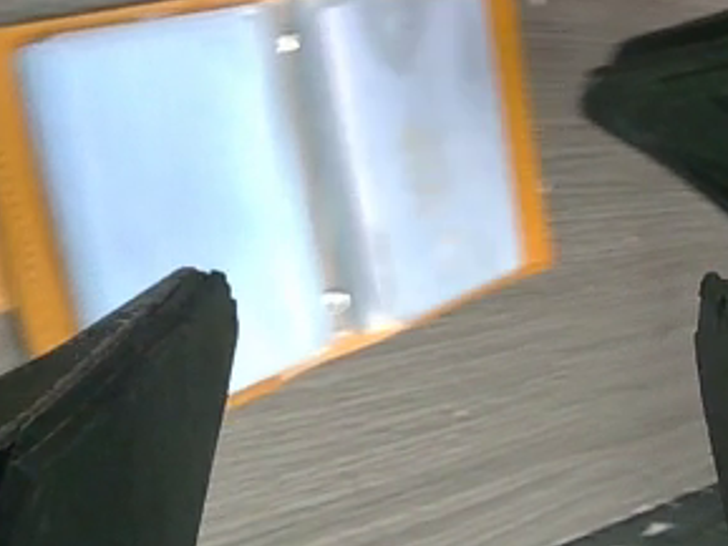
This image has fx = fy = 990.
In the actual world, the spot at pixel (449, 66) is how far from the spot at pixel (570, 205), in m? 0.076 metres.
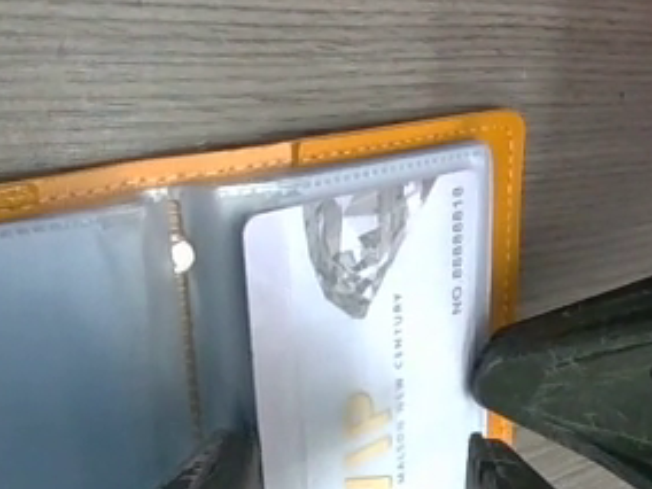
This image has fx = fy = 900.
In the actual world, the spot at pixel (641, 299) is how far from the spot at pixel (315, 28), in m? 0.078 metres.
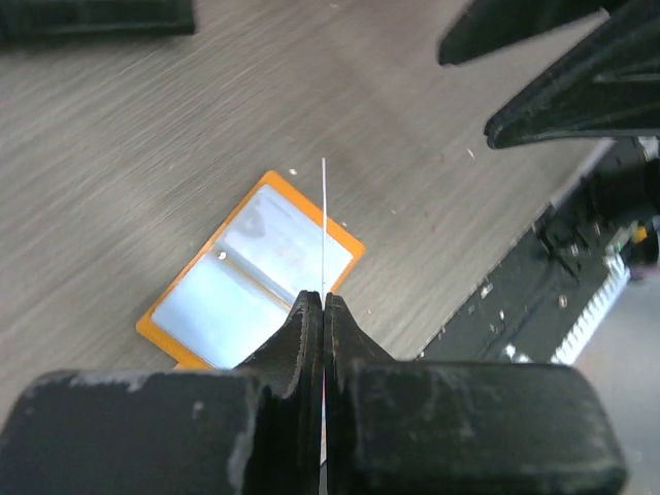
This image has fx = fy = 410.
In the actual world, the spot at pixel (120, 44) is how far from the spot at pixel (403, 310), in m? 0.315 metres.
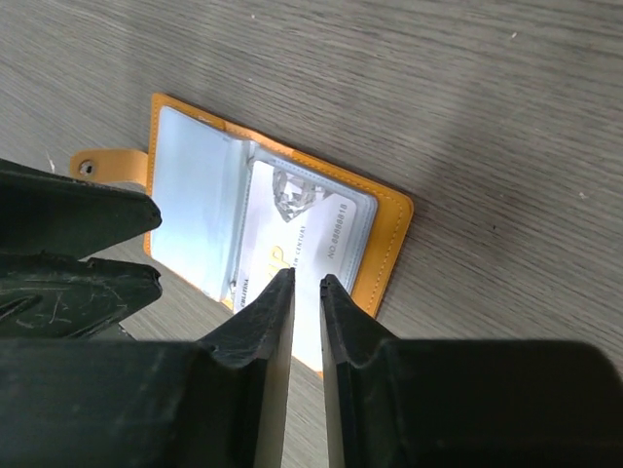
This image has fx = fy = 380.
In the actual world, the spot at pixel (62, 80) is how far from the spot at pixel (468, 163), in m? 0.280 metres.
